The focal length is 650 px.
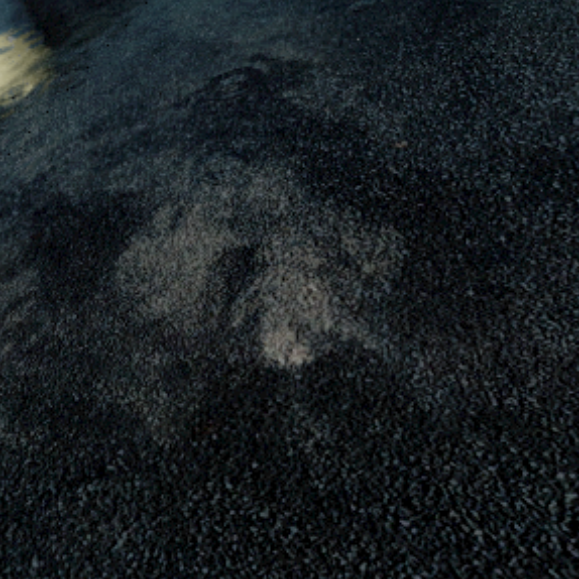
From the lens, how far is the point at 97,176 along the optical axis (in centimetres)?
217

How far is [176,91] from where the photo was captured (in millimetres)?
2511

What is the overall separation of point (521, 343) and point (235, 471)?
58 cm

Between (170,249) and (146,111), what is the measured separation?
0.93 m

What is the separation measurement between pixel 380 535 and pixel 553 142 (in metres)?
1.09

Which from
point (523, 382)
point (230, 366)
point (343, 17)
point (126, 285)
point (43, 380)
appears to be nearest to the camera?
point (523, 382)

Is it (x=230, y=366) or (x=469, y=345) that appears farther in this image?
(x=230, y=366)

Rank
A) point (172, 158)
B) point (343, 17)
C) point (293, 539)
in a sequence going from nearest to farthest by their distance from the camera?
point (293, 539) < point (172, 158) < point (343, 17)

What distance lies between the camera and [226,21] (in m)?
2.93

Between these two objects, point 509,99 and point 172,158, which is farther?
point 172,158

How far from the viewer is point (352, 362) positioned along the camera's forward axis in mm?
1360

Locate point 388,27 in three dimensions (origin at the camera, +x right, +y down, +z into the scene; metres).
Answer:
(0.35, -0.98, 2.43)

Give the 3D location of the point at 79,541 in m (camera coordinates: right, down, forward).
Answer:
(-0.39, 0.47, 1.19)

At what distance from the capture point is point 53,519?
1.23m

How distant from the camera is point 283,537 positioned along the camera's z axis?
1.13m

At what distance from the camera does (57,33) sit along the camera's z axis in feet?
11.7

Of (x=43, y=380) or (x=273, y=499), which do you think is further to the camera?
(x=43, y=380)

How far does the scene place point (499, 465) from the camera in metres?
1.15

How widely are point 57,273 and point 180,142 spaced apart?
2.23 feet

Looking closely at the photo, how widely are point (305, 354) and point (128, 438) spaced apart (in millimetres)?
409

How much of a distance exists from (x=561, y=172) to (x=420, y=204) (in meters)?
0.31

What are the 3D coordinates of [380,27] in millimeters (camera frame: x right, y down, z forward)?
(324, -986, 2443)

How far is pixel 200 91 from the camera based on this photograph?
245 cm
